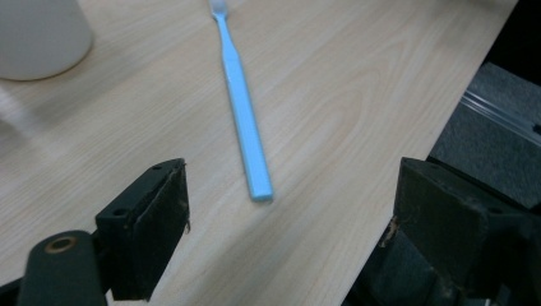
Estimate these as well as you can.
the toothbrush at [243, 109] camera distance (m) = 0.173
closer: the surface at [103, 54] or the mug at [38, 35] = mug at [38, 35]
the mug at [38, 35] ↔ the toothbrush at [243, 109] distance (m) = 0.122
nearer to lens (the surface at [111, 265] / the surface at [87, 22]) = surface at [111, 265]
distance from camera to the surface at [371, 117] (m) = 0.189
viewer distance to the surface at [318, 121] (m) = 0.183
